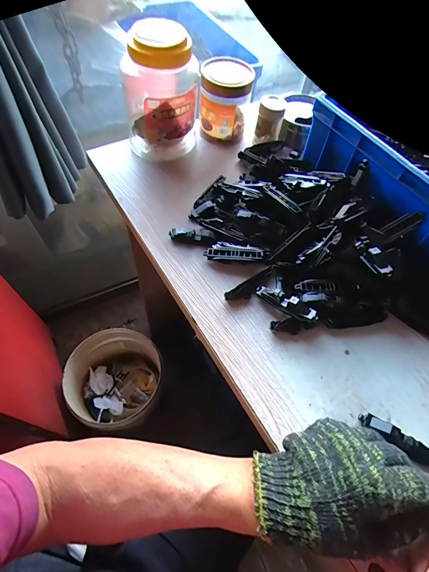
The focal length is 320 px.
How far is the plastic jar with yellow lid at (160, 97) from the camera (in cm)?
49.9
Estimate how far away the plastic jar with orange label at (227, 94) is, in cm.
55.1
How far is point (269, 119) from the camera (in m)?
0.538
